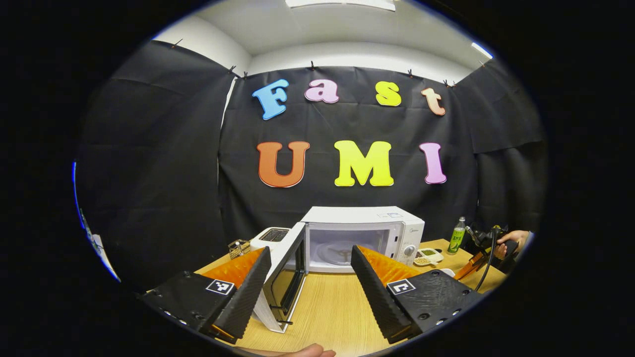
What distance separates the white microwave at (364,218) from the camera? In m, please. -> 0.484 meters
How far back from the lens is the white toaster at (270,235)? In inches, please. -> 20.0 inches
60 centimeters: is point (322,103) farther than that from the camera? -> yes
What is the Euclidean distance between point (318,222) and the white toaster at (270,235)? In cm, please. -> 19.4 centimeters
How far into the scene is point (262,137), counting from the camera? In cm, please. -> 85.9 centimeters
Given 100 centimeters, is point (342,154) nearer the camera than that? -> yes
